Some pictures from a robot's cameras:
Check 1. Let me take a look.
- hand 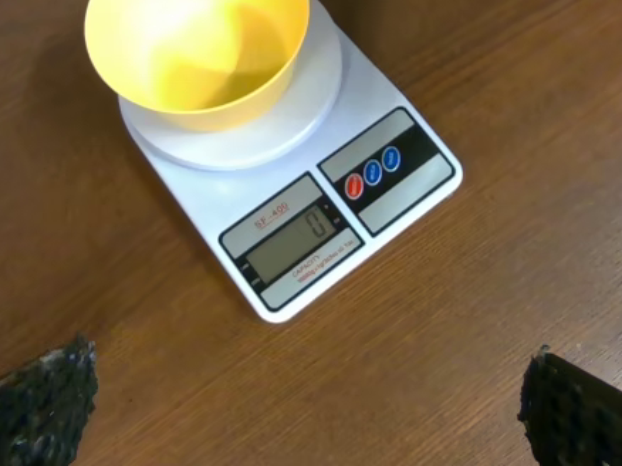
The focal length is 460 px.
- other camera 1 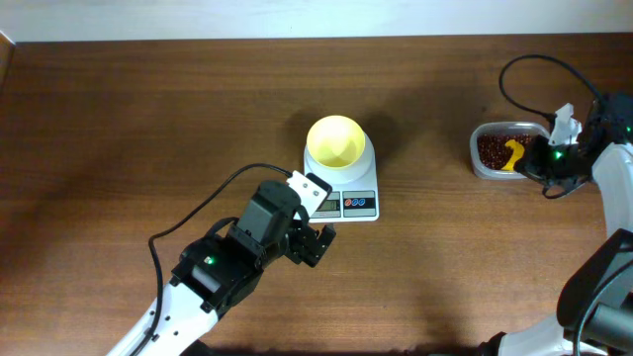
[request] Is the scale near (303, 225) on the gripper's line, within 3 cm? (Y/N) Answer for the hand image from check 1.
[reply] N
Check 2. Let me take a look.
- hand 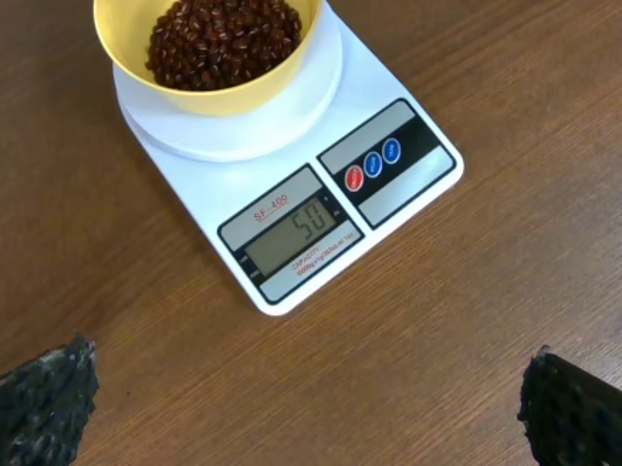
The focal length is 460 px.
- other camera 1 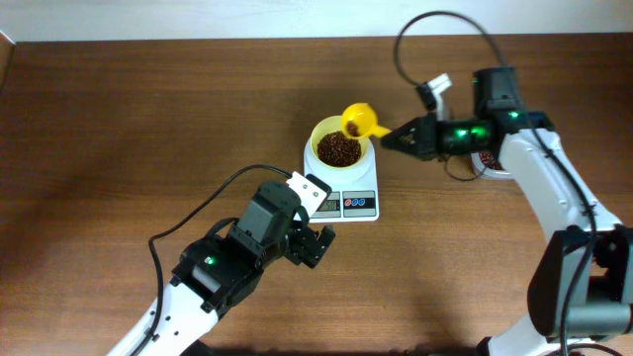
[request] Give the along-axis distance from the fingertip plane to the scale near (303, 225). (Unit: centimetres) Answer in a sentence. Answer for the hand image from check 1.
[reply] The forward distance from the fingertips along the approach axis to the scale near (303, 225) is 17.1 cm.
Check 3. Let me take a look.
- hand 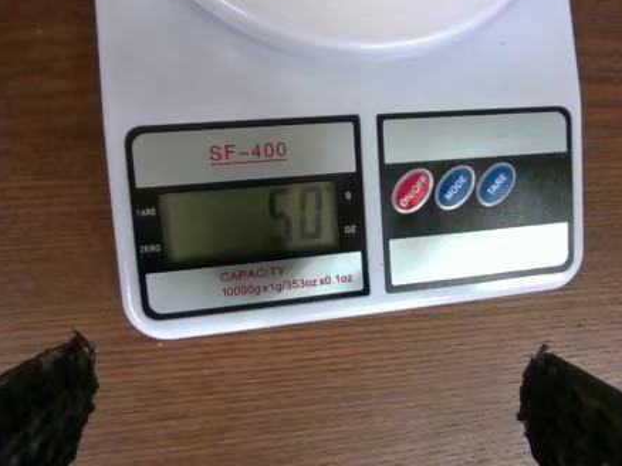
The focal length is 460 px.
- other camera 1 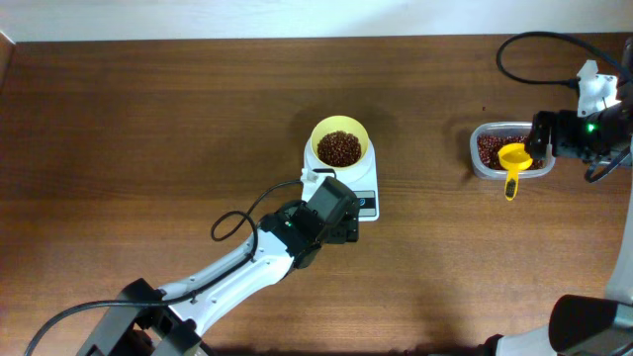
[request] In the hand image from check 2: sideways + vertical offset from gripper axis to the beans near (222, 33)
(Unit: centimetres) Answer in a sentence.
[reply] Centering the claw on the beans near (222, 33) means moving it 5.5 cm to the left and 4.7 cm up.
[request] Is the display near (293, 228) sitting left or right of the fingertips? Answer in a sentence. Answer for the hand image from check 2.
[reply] Measured against the claw, the display near (293, 228) lies left.
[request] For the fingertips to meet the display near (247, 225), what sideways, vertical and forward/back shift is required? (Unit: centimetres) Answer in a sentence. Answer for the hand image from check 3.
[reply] Seen from the gripper's frame, the fingertips reach the display near (247, 225) by moving 2.0 cm to the left, 0.8 cm up and 5.1 cm forward.
